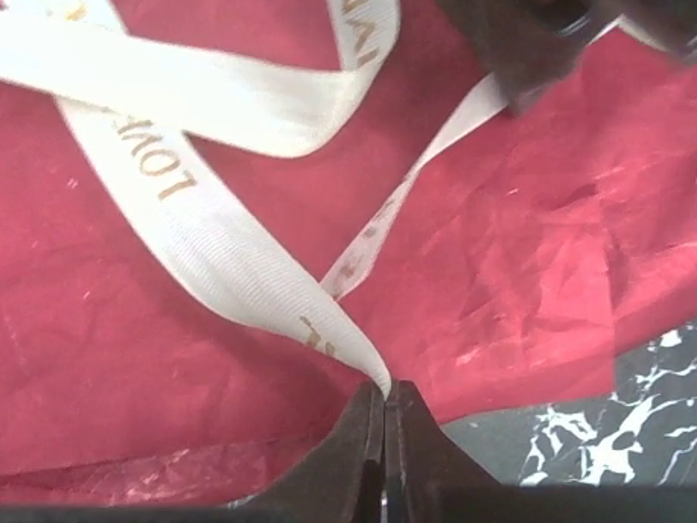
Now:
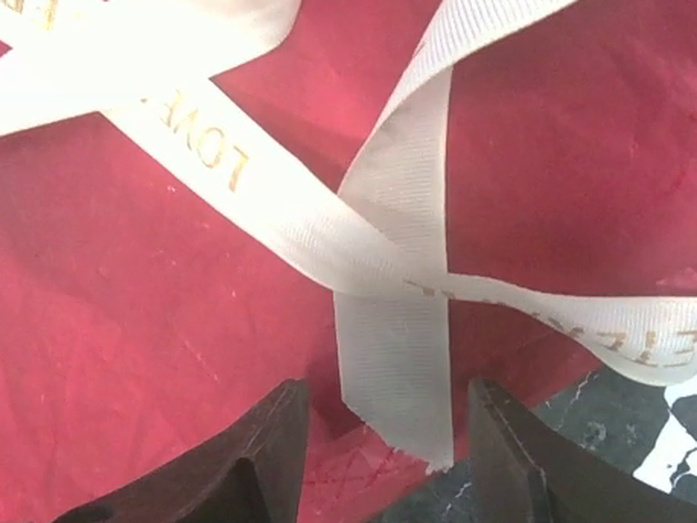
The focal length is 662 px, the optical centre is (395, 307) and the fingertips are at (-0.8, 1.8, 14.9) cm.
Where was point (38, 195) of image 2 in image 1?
out of view
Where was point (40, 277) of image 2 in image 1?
out of view
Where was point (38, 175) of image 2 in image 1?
out of view
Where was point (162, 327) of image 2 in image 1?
out of view
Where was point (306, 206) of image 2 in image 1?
[237, 230]
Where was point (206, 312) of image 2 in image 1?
[45, 299]
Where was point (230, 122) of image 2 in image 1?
[185, 164]
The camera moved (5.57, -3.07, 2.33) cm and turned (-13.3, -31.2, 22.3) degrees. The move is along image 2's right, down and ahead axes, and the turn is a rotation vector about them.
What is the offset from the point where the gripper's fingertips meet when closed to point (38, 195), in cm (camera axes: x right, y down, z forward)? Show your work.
In image 1: out of view, so can't triangulate
Depth by eye ≈ 17.9 cm
Right of the camera = (x - centre x) × depth / focal length = (38 - 395) × 17.9 / 662 = -9.7 cm
Down from the camera = (y - centre y) × depth / focal length = (195 - 307) × 17.9 / 662 = -3.0 cm
Offset = (right, down, depth) - fingertips = (-9.7, -3.0, 17.9) - (-0.8, 1.8, 14.9) = (-8.9, -4.8, 3.0) cm
Between the fingers? no
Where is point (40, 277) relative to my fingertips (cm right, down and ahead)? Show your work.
In image 1: out of view, so can't triangulate
Depth by eye ≈ 18.7 cm
Right of the camera = (x - centre x) × depth / focal length = (40 - 395) × 18.7 / 662 = -10.0 cm
Down from the camera = (y - centre y) × depth / focal length = (277 - 307) × 18.7 / 662 = -0.8 cm
Offset = (right, down, depth) - fingertips = (-10.0, -0.8, 18.7) - (-0.8, 1.8, 14.9) = (-9.2, -2.6, 3.8) cm
Between the fingers? no
